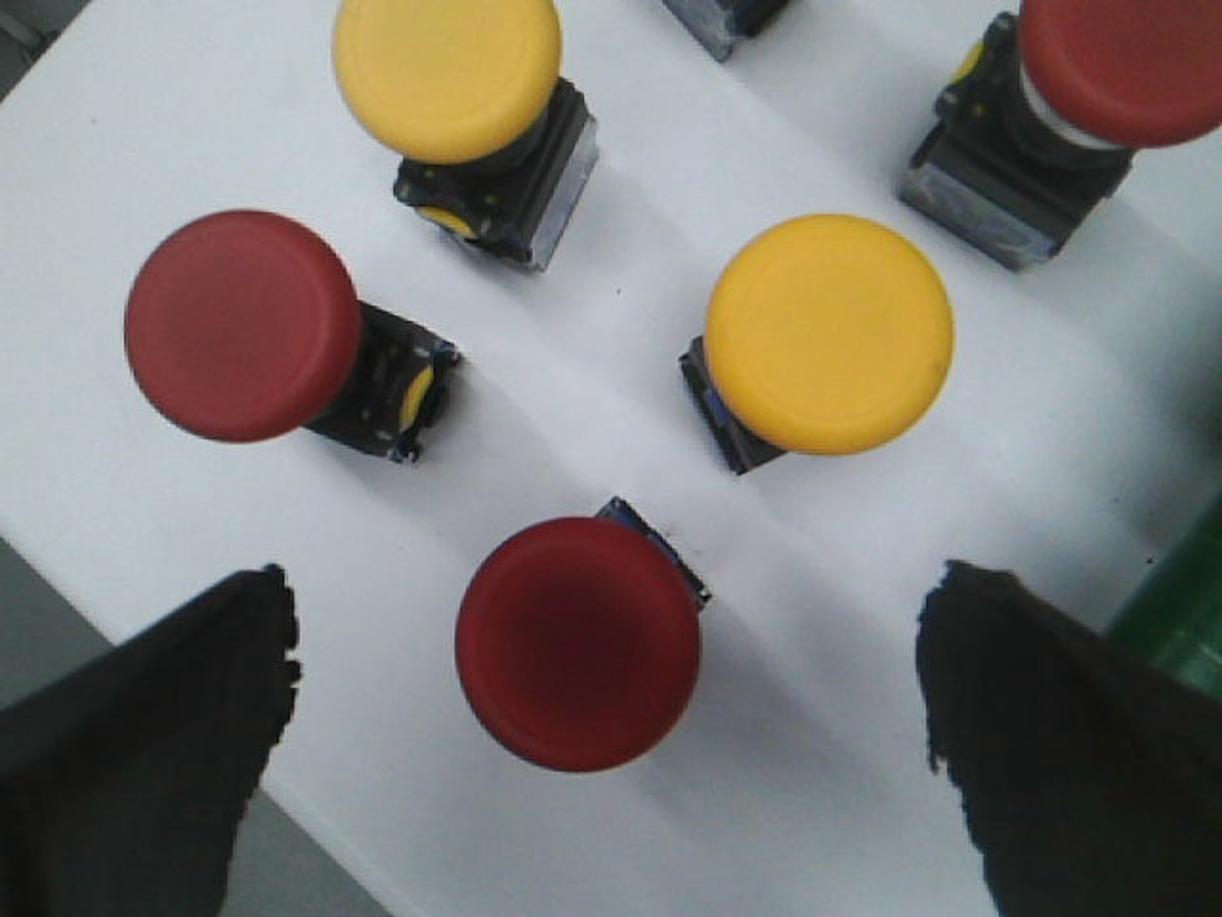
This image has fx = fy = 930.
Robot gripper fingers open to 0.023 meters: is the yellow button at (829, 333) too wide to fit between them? yep
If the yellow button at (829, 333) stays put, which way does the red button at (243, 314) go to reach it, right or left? right
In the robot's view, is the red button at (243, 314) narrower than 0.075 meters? yep
